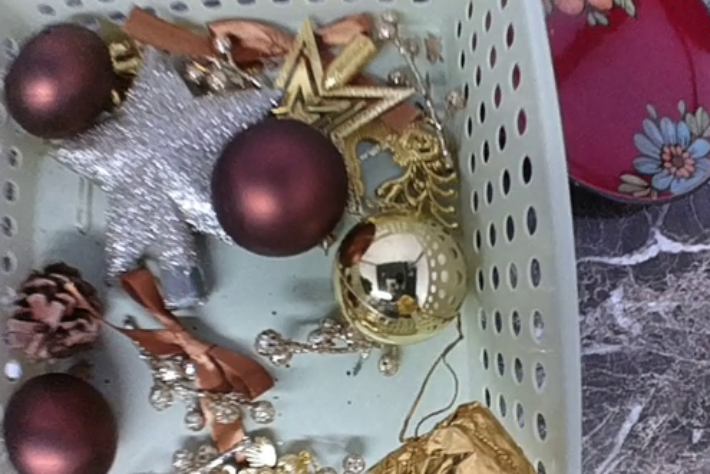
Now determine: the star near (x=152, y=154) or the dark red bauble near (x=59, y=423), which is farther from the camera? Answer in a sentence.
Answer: Between the star near (x=152, y=154) and the dark red bauble near (x=59, y=423), the more distant from the lens is the star.
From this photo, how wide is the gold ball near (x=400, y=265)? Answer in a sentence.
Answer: The gold ball near (x=400, y=265) is approximately 4.6 centimeters in width.
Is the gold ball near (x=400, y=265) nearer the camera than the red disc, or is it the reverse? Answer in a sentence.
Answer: Between the red disc and the gold ball near (x=400, y=265), the nearer to the camera turns out to be the gold ball.
